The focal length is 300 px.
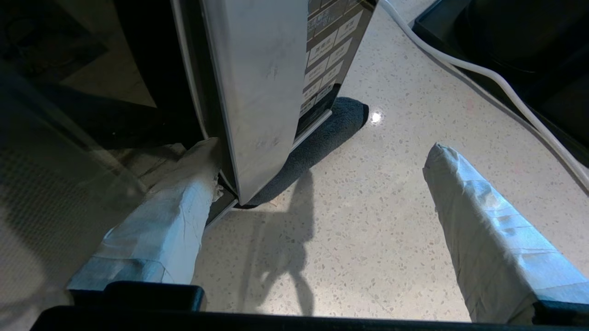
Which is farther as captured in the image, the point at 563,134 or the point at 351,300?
the point at 563,134

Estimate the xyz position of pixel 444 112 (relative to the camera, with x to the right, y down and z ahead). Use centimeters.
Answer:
(16.5, -5.9, 32.8)

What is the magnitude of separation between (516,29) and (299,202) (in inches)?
11.51

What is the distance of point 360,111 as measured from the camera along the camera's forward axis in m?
0.291

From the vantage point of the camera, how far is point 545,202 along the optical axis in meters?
0.305

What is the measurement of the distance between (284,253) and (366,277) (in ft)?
0.245

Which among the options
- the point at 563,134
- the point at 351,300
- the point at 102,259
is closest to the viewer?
the point at 102,259

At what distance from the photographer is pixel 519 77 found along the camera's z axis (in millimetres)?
337

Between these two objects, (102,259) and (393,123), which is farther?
(393,123)

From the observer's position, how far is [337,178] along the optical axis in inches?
11.27

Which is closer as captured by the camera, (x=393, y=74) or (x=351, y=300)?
(x=351, y=300)

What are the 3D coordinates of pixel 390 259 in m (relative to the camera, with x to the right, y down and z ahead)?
(0.085, 0.084, 0.265)

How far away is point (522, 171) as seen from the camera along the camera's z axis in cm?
31.5

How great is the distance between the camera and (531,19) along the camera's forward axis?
29.5cm

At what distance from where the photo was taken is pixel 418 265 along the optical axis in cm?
26.5

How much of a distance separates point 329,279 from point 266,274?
2.14 inches

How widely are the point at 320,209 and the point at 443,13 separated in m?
0.303

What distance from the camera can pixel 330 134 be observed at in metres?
0.275

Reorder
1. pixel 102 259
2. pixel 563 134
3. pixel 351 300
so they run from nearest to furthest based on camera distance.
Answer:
pixel 102 259
pixel 351 300
pixel 563 134

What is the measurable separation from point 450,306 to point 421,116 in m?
0.190

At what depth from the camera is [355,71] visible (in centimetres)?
33.5

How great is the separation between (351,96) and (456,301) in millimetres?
220

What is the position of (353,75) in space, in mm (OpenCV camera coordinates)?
(64, -102, 333)
